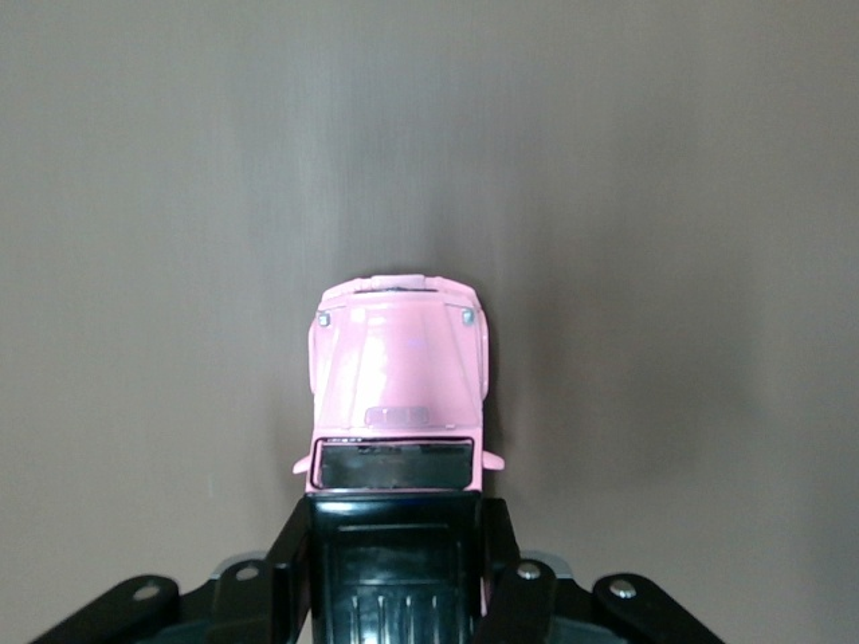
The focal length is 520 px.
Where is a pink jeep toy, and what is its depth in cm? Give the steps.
Position in the image: (397, 342)
Edges: (397, 275), (397, 489)
Span in pixels = 489 - 275 = 214 px
Actual span ~ 5.9 cm
Distance from the camera = focal length * actual span / span in pixels = 520 * 5.9 / 214 = 14.3 cm
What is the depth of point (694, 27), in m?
0.15
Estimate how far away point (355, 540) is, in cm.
13.0
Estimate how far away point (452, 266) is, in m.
0.16
